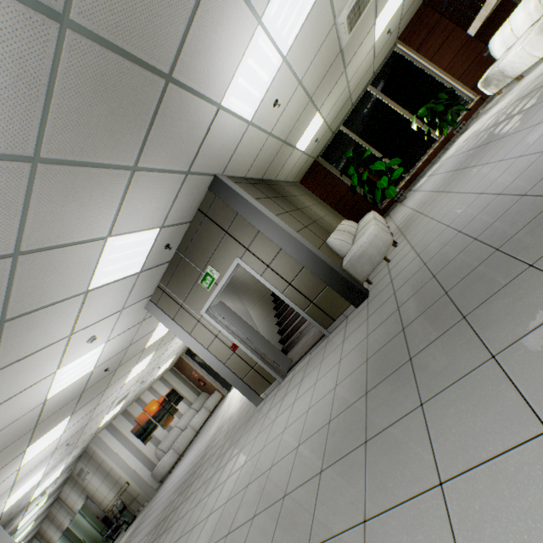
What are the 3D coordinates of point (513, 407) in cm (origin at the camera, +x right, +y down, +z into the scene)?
(106, 60, 119)

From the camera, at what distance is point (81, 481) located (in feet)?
39.5

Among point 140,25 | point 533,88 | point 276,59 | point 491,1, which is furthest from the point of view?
point 491,1

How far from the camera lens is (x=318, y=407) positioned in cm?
300

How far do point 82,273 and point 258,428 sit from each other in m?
3.56

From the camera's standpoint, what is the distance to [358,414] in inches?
87.4

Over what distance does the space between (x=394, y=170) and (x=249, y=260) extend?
6255 millimetres

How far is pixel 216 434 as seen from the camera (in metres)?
7.86

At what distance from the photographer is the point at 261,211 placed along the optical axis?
15.0 feet

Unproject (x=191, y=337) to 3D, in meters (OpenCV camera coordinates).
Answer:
(-1.74, 1.43, 5.89)

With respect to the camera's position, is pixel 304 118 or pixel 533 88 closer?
pixel 533 88

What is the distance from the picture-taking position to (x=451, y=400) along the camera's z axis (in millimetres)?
1507

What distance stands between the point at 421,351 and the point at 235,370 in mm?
4420

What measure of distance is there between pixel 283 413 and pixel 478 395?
3021mm

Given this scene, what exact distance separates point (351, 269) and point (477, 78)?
7838mm

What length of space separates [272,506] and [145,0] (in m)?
4.21

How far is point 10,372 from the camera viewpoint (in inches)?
146

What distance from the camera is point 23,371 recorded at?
3.94m

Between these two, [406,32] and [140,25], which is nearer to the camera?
[140,25]

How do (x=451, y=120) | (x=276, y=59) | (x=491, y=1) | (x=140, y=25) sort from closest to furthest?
1. (x=140, y=25)
2. (x=276, y=59)
3. (x=491, y=1)
4. (x=451, y=120)

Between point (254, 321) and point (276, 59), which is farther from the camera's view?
point (254, 321)

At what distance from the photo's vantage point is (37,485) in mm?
8812

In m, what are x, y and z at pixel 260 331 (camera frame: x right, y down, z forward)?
(-0.29, 1.65, 7.51)
